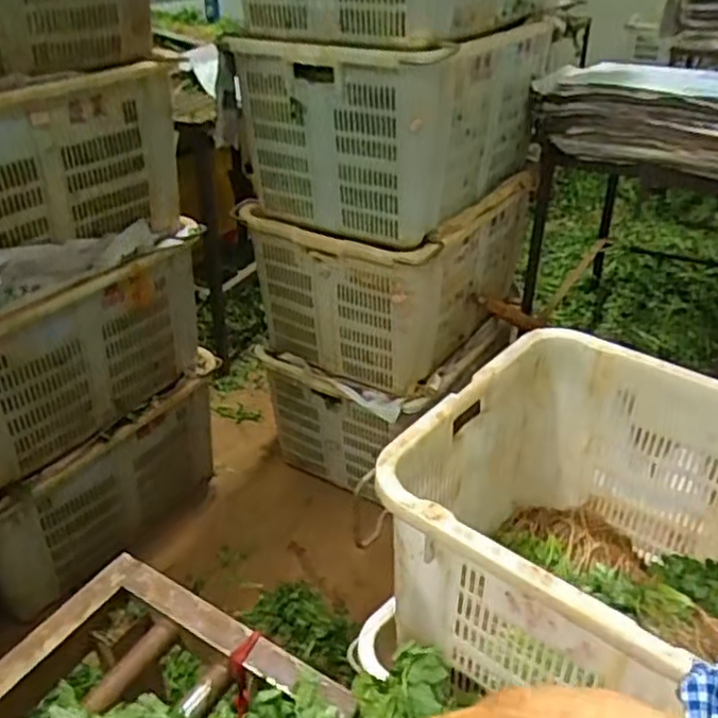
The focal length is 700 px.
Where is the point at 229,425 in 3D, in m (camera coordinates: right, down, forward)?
(-0.378, 0.194, 2.049)

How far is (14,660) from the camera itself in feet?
1.675

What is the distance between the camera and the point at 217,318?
2369 mm

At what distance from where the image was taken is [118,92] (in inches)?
48.54

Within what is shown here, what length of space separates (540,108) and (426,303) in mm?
515

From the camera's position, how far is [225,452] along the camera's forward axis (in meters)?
1.919

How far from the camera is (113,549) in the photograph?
62.22 inches

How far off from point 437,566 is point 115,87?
0.977m

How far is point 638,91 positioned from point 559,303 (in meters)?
1.120

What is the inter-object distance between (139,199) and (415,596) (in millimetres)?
933

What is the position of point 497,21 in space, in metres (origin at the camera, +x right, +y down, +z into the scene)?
(0.272, -0.663, 1.376)

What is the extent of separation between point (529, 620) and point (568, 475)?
45.1 centimetres

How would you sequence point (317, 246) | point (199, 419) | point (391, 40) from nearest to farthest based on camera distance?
point (391, 40)
point (317, 246)
point (199, 419)

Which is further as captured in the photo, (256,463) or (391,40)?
(256,463)

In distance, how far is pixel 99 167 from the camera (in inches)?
49.64

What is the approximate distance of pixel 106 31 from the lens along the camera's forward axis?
1212mm

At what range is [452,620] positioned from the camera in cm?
80.9

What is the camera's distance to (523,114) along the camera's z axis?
156.1cm

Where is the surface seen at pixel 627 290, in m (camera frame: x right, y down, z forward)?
(0.969, -0.247, 2.529)

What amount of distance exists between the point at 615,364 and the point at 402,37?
24.38 inches

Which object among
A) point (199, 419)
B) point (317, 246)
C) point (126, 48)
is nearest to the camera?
point (126, 48)

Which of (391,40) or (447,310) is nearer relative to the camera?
(391,40)

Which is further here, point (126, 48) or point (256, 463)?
point (256, 463)
